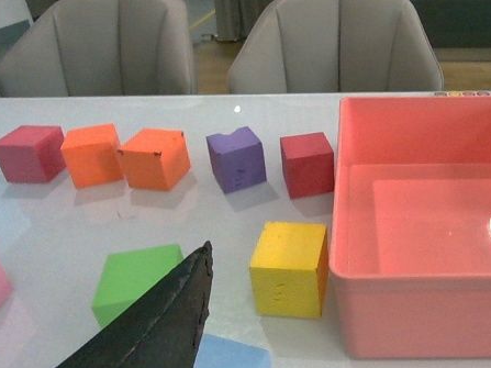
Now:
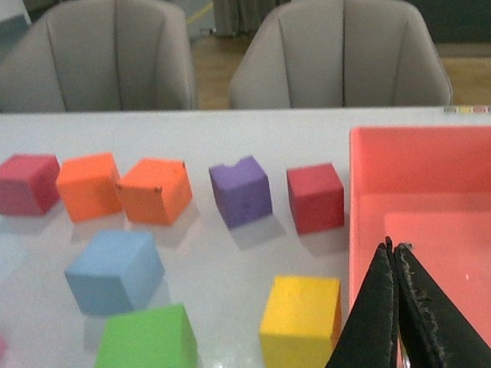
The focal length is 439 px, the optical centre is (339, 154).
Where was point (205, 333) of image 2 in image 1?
hidden
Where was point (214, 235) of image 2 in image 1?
[210, 199]
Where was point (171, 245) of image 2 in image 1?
[169, 207]
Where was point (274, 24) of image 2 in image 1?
[272, 15]
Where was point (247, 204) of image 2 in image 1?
[242, 170]
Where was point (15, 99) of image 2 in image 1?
[21, 86]
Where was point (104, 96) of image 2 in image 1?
[107, 84]
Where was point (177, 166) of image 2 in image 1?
[176, 135]
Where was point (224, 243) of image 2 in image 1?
[220, 205]
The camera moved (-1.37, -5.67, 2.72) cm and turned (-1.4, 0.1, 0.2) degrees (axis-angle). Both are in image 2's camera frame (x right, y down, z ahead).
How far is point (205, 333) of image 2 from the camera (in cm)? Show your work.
In image 1: hidden, so can't triangulate
Depth: about 42.5 cm
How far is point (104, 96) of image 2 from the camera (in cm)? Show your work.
In image 1: (107, 84)
Lens distortion: small
Without the rotation = (107, 84) rotated by (1.4, -0.1, -0.2) degrees = (105, 74)
Parallax in y = 74 - 96 = -22 px
Pixels from centre = 74 - 154 = -80 px
Depth = (focal length * move down - pixels from centre * move ahead) / parallax = (439 * (-5.67) - (-80) * 2.72) / (-22) = (-2489.13 - (-217.6)) / (-22) = -2271.53 / (-22) = 103.3 cm
